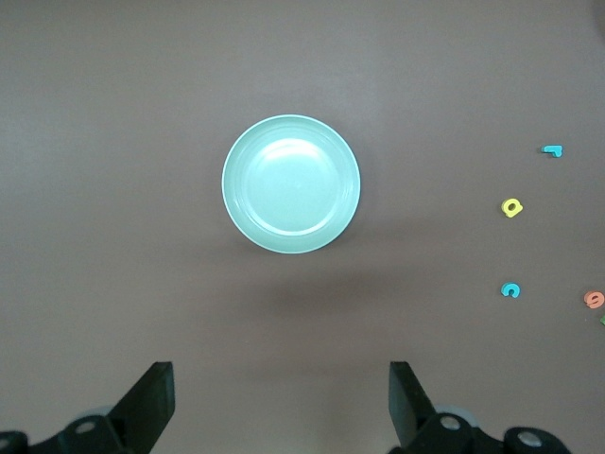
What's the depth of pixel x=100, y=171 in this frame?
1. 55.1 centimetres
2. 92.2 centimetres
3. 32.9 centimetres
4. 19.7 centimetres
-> 1
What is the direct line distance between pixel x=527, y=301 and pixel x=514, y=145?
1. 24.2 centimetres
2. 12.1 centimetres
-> 1
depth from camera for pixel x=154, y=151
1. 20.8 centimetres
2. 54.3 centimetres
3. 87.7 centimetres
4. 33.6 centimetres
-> 2
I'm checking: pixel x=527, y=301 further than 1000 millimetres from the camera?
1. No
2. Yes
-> 1
